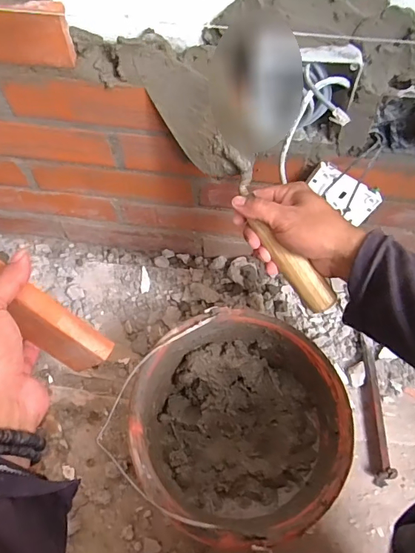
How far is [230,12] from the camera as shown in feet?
1.314

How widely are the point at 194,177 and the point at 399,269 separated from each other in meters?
0.298

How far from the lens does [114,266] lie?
0.736 m

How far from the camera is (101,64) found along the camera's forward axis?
0.437 metres

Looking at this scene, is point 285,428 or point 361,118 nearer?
point 361,118

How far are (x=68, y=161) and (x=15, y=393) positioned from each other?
0.388 m

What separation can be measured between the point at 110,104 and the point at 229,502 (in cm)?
45.6

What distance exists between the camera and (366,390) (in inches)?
24.45

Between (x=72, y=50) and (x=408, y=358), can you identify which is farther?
(x=72, y=50)

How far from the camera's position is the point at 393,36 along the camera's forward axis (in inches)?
15.45

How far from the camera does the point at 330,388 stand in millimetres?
486

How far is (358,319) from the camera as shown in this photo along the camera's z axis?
1.363 ft

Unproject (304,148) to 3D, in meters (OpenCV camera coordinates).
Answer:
(0.111, -0.147, 0.486)

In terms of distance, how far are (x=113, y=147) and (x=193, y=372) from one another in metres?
0.298

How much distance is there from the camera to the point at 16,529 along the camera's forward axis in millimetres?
226

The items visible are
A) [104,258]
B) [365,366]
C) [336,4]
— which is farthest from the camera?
[104,258]

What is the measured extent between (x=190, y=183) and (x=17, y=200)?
308 mm

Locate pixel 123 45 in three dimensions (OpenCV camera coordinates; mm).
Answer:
(-82, -226, 415)

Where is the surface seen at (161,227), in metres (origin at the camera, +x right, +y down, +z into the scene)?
(-0.073, -0.079, 0.683)

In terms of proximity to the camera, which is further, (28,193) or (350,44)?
(28,193)

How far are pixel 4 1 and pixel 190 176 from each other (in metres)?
0.264

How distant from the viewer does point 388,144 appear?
0.475 meters

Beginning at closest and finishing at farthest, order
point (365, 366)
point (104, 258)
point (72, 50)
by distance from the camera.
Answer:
1. point (72, 50)
2. point (365, 366)
3. point (104, 258)
